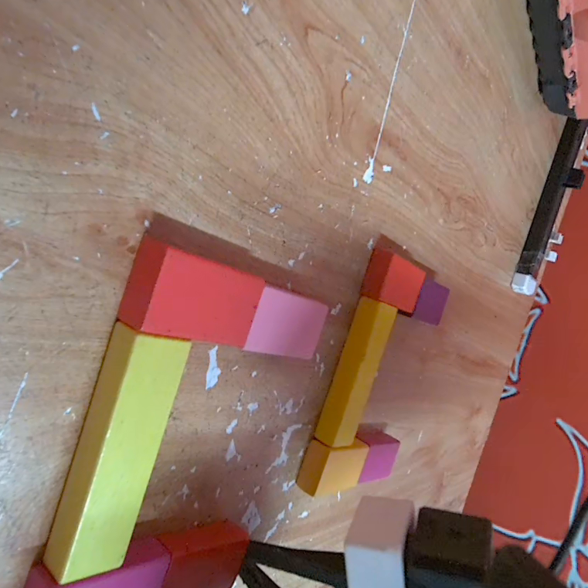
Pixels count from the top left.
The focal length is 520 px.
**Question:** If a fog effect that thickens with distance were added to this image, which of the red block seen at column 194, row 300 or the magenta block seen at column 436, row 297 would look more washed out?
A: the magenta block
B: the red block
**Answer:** A: the magenta block

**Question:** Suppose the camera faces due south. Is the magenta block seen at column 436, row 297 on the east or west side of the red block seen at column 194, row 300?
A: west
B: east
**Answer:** A: west

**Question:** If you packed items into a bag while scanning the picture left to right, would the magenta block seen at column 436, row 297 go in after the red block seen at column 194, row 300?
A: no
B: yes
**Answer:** B: yes

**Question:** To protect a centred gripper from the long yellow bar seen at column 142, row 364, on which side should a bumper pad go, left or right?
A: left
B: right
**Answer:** A: left

